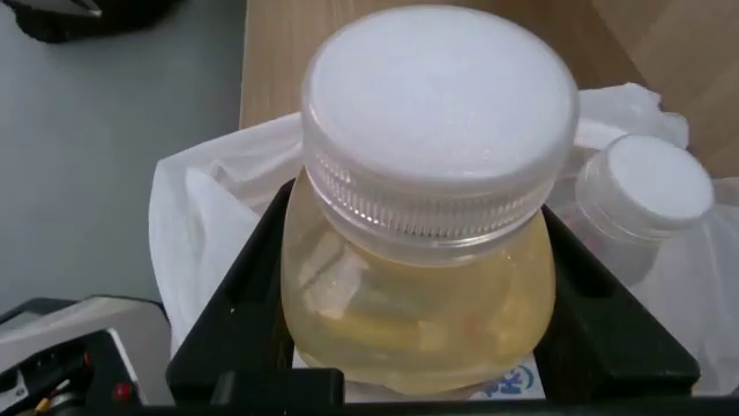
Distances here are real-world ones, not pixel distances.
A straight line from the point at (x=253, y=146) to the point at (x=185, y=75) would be 42.1 inches long.
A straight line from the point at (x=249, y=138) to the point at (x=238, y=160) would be 0.7 inches long.
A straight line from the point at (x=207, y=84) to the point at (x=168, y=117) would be 6.0 inches long.
